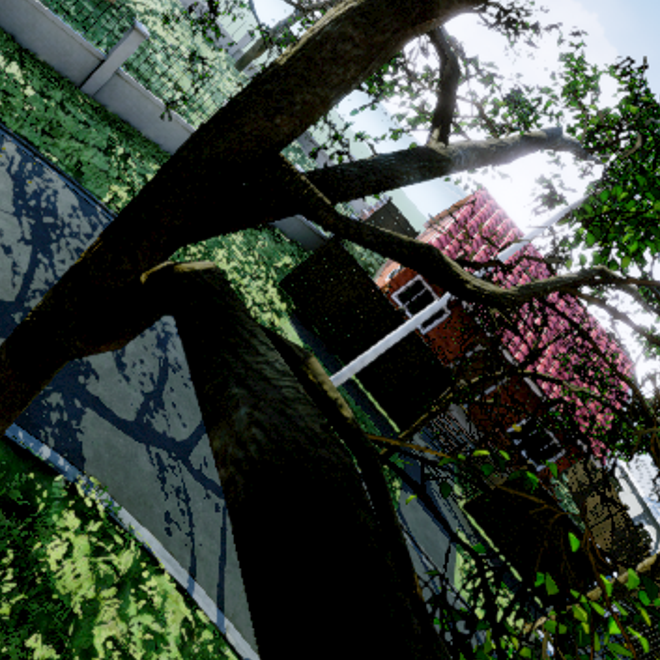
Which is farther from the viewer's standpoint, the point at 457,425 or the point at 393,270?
the point at 393,270

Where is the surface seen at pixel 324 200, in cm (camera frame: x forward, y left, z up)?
(327, 3, 73)

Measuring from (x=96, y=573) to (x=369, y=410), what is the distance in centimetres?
1188

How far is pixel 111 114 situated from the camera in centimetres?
1677

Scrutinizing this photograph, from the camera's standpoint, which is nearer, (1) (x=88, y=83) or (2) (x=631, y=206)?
(2) (x=631, y=206)

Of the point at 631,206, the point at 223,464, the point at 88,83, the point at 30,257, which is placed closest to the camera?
the point at 223,464

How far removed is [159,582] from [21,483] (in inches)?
91.1

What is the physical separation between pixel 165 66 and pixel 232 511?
87.5ft

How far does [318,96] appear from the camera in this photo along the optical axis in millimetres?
2944

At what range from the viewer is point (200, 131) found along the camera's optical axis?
122 inches

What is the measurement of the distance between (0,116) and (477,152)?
1125 cm

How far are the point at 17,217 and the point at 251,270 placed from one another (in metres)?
8.65

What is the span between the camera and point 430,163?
14.1 ft

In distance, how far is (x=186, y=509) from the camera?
962 centimetres

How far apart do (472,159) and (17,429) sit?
6.69m

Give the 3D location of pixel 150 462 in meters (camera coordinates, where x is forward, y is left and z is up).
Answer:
(9.56, 2.85, -2.04)

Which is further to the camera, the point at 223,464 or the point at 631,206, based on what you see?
the point at 631,206

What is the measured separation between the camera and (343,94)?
3.06m

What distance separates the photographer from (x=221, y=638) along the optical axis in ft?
28.7

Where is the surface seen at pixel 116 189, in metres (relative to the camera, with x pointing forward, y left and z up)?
(14.18, 5.28, 3.50)

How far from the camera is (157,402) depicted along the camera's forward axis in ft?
34.8

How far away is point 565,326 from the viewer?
2612cm

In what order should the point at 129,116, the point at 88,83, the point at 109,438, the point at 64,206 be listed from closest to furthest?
the point at 109,438 < the point at 64,206 < the point at 88,83 < the point at 129,116
